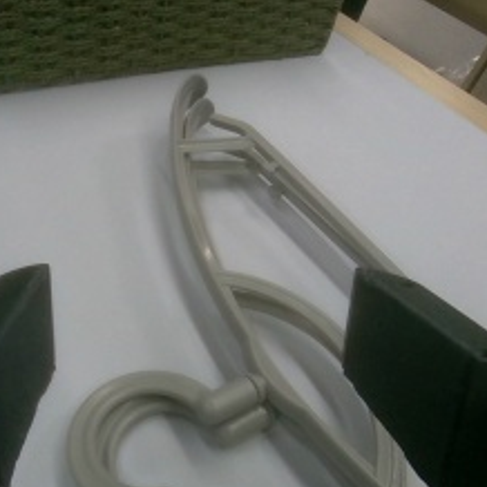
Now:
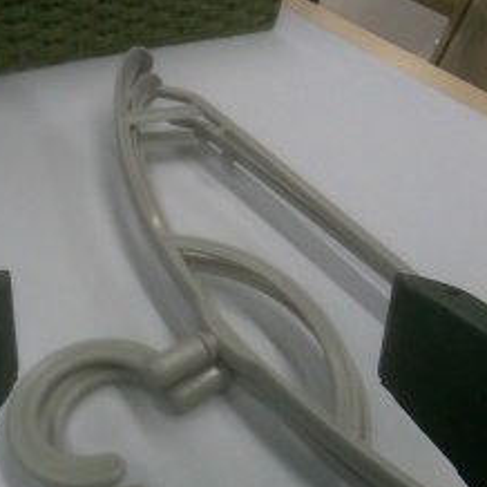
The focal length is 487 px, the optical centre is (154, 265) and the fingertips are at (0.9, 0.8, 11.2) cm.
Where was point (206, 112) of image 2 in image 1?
[259, 145]
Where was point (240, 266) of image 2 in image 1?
[287, 307]
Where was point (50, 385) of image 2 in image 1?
[106, 413]
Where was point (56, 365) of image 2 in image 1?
[113, 394]
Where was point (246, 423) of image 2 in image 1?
[287, 462]
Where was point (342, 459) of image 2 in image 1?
out of view
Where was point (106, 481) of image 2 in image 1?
out of view
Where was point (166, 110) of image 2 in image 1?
[221, 140]
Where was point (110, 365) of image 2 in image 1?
[162, 397]
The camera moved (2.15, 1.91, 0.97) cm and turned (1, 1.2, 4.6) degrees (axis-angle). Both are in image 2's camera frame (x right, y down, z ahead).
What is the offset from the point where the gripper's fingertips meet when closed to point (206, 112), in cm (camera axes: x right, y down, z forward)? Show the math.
In image 1: (259, 145)
Lens distortion: small
Without the rotation = (259, 145) rotated by (-1, -1.2, -4.6) degrees = (238, 147)
Parallax in y = 147 - 112 = 35 px
Pixels from centre = 147 - 265 = -118 px
Depth = (focal length * move down - pixels from centre * move ahead) / parallax = (487 * 1.91 - (-118) * 0.97) / 35 = (930.17 - (-114.46)) / 35 = 1044.63 / 35 = 29.8 cm
Right of the camera = (x - centre x) * depth / focal length = (206 - 154) * 29.8 / 487 = 3.2 cm
Down from the camera = (y - centre y) * depth / focal length = (112 - 265) * 29.8 / 487 = -9.4 cm
From the fingertips = (right, down, depth) - fingertips = (3.2, -9.4, 29.8) - (0.9, 0.8, 11.2) = (2.3, -10.2, 18.6) cm
Would the fingertips close on that exact spot? no
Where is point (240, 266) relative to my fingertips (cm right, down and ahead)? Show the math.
In image 1: (287, 307)
Lens distortion: small
Without the rotation = (287, 307) rotated by (-1, -1.2, -4.6) degrees = (280, 305)
Parallax in x = 280 - 240 = 40 px
Pixels from centre = 280 - 154 = 126 px
Depth = (focal length * move right - pixels from centre * move ahead) / parallax = (487 * 2.15 - 126 * 0.97) / 40 = (1047.05 - 122.22) / 40 = 924.83 / 40 = 23.1 cm
Right of the camera = (x - centre x) * depth / focal length = (240 - 154) * 23.1 / 487 = 4.1 cm
Down from the camera = (y - centre y) * depth / focal length = (266 - 265) * 23.1 / 487 = 0.0 cm
From the fingertips = (right, down, depth) - fingertips = (4.1, 0.0, 23.1) - (0.9, 0.8, 11.2) = (3.2, -0.8, 11.9) cm
Would the fingertips close on that exact spot? no
